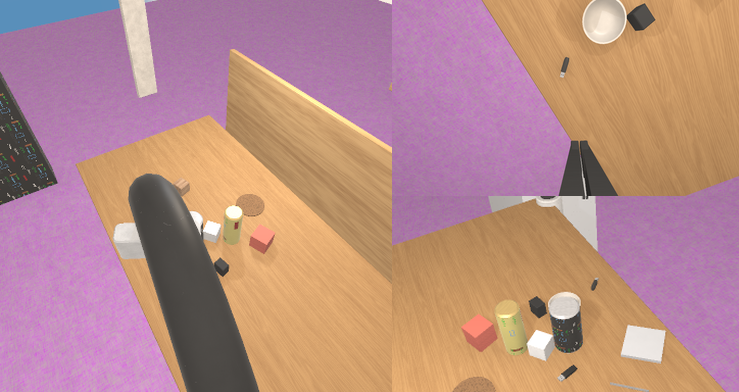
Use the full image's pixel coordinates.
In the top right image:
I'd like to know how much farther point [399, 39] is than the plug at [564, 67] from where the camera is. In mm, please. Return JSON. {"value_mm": 648}
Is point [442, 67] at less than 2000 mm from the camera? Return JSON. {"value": true}
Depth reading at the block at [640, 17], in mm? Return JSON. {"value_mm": 292}
